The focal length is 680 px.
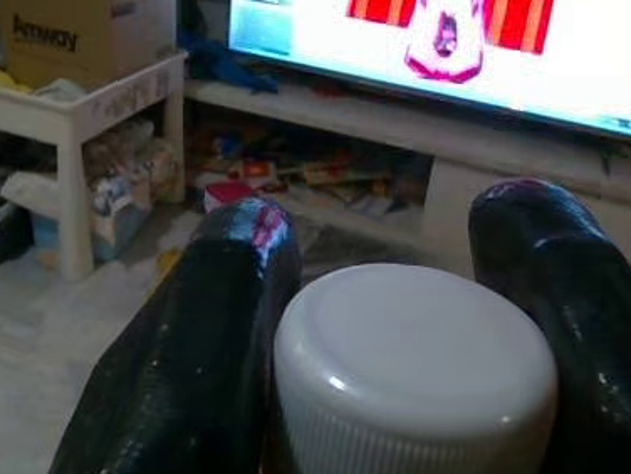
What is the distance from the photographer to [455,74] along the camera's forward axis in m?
1.53

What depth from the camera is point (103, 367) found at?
0.07 metres

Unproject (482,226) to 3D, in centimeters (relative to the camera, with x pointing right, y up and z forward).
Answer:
(2.3, 0.2, 9.5)

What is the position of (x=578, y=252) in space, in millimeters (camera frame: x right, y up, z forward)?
(29, -2, 74)

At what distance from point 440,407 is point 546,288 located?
2.1 cm

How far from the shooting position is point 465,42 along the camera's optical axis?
1.49m

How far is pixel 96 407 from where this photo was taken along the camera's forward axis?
0.06 meters

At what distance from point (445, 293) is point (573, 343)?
14mm

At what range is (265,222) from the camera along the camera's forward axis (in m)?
0.08

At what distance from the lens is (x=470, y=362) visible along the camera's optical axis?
6.5cm

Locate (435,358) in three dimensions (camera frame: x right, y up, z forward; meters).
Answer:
(0.011, -0.011, 0.065)

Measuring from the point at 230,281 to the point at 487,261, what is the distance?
3.7 cm

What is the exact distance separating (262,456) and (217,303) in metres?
0.02

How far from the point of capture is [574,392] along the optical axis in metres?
0.06

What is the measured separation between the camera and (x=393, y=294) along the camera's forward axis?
2.90 inches

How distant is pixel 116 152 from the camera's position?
1417 mm
